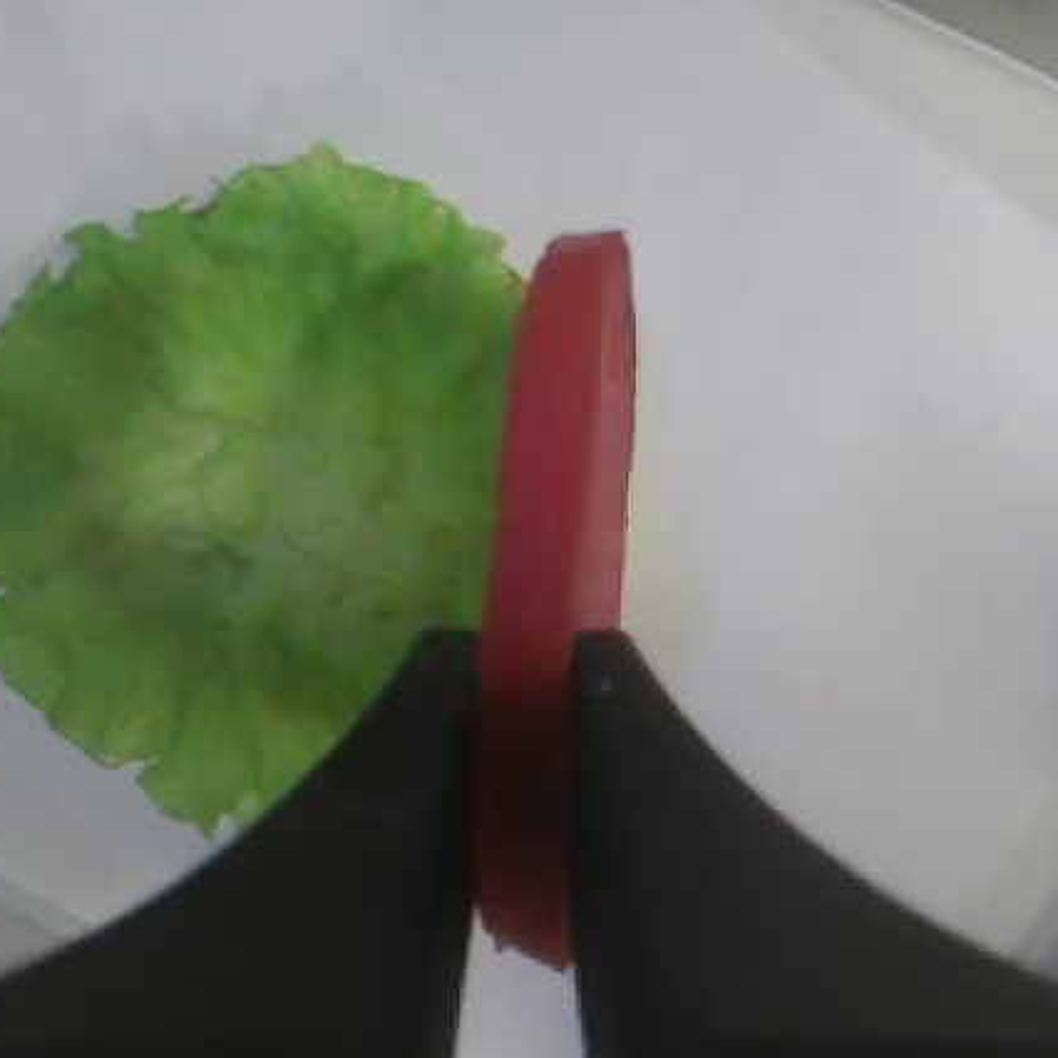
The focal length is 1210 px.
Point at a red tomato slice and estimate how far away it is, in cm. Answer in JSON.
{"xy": [569, 488], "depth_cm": 10.6}
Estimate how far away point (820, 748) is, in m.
0.223
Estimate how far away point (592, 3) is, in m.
0.214
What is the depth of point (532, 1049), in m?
0.236
